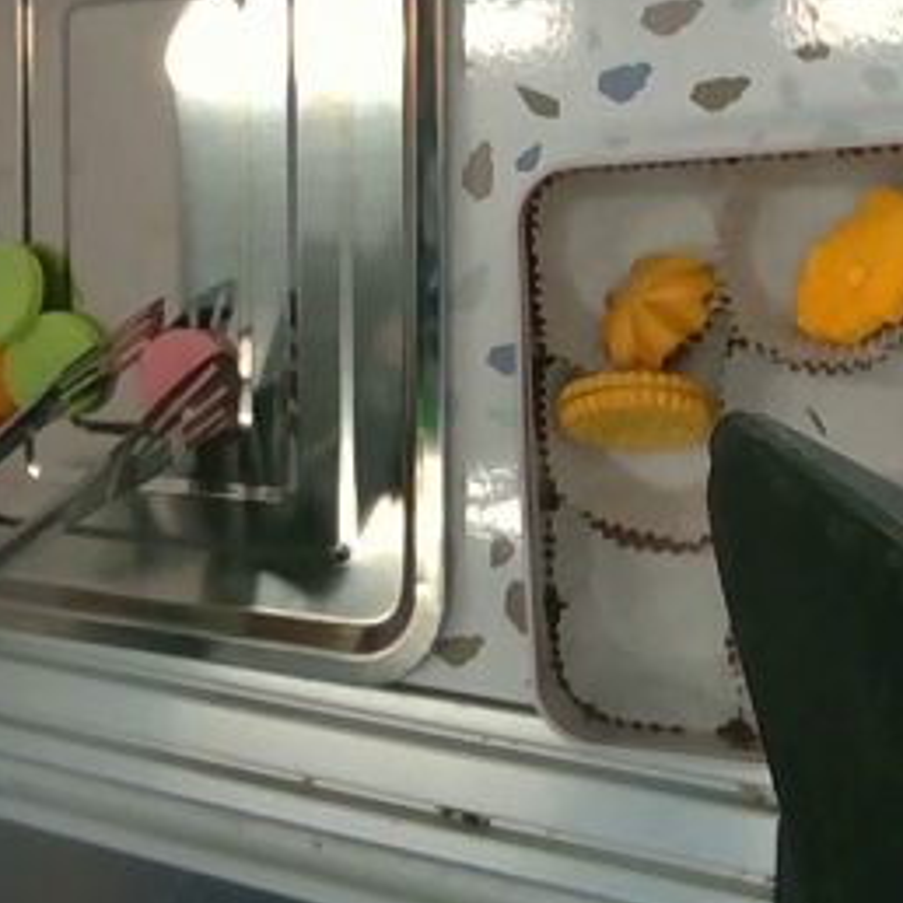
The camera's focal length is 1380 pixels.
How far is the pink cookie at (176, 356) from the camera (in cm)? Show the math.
True size ≈ 3.8 cm
Endpoints: (136, 385), (211, 333)
Size in pixels = √((211 - 136)² + (385 - 333)²) = 91 px
Depth = focal length × true size / size in pixels = 1380 × 3.8 / 91 = 57.6 cm
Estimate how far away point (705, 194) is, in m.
0.445
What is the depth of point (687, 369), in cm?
43.0
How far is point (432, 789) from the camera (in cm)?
50.3
